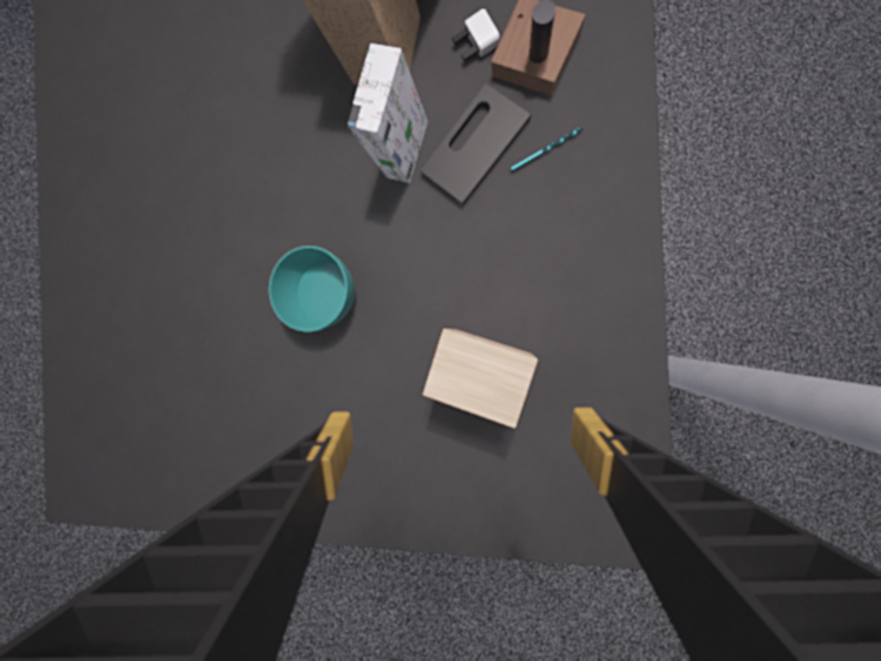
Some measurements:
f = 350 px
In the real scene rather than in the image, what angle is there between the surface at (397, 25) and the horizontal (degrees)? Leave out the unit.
90
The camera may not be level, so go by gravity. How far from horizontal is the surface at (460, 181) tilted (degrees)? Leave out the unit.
0
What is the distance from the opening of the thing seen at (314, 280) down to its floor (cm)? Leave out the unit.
3.8
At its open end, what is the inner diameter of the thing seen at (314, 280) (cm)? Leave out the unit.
8.7
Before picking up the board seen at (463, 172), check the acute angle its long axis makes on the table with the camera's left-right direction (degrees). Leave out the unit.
51
